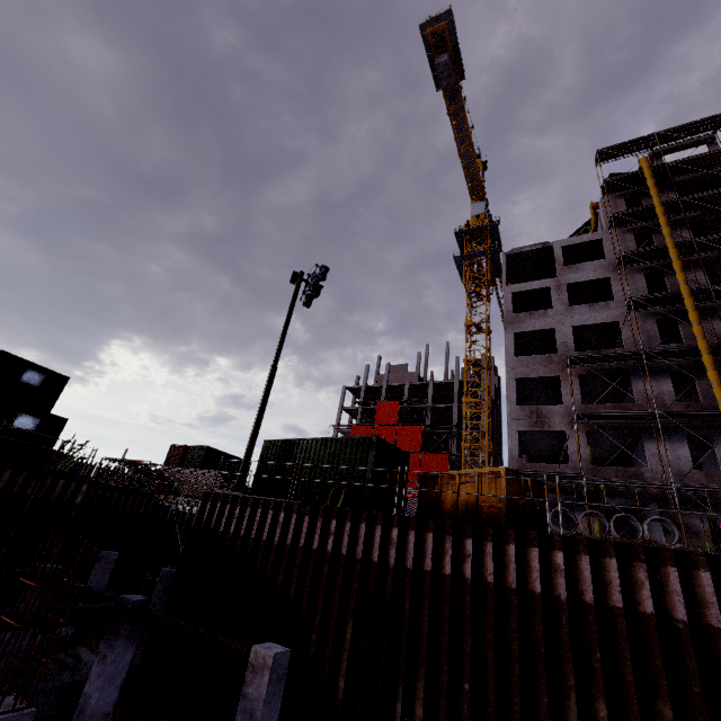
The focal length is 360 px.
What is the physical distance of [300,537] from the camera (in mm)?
11328

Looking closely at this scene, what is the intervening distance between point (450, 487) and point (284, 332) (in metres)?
10.3

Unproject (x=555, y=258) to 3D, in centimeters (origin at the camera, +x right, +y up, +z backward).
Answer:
(1624, 847, -2995)

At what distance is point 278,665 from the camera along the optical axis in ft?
25.1

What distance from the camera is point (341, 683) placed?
886 cm

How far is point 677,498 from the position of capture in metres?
18.3

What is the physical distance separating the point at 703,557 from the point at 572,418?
59.4 feet

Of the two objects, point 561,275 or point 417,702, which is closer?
point 417,702

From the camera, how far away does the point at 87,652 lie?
15.5 metres

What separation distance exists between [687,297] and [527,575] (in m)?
22.7

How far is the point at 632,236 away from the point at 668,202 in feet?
9.35

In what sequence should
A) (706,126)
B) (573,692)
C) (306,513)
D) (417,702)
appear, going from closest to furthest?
(573,692)
(417,702)
(306,513)
(706,126)

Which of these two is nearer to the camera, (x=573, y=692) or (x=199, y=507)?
(x=573, y=692)

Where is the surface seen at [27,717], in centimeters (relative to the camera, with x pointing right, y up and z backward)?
(-381, -408, -412)

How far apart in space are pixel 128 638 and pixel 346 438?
823 centimetres

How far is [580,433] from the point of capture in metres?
23.1

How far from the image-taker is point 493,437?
185ft

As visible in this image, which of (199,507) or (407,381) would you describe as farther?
(407,381)

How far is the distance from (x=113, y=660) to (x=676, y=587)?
521 inches

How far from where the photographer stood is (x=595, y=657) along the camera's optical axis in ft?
23.4

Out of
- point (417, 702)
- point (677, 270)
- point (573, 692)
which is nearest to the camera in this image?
point (573, 692)

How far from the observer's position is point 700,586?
23.0ft

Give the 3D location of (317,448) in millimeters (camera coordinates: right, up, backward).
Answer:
(-1708, -3482, -14195)
